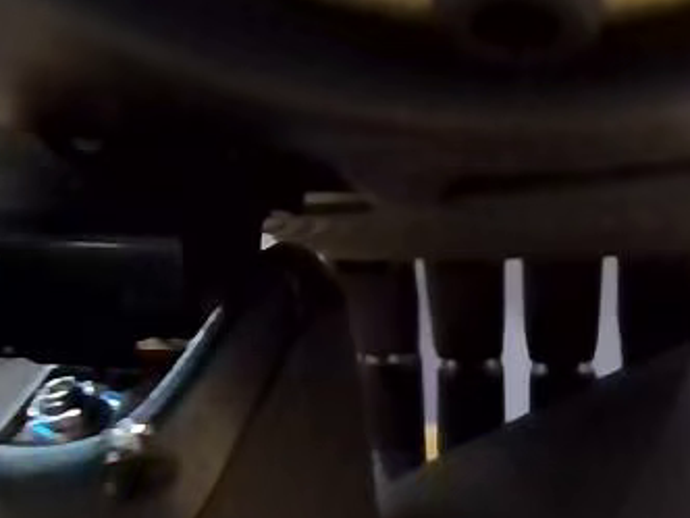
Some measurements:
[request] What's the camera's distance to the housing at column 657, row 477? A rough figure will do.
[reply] 8 cm
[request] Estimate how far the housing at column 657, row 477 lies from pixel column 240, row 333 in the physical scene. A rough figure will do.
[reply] 6 cm
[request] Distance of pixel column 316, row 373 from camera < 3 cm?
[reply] no
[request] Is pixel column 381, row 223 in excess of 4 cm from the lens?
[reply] yes
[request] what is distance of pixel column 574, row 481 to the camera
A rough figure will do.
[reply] 8 cm
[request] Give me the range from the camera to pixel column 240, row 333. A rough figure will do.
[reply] 6 cm
